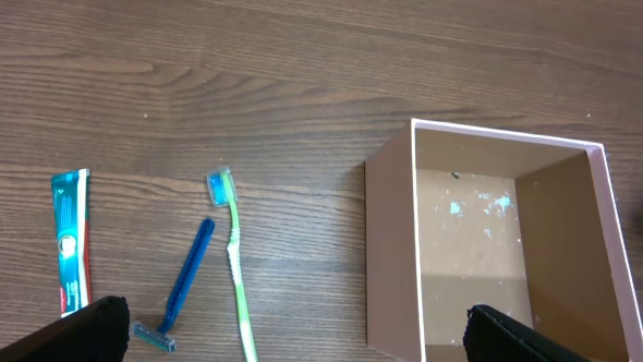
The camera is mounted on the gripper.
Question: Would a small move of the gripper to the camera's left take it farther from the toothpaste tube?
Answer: No

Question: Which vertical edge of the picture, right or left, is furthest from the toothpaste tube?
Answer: Right

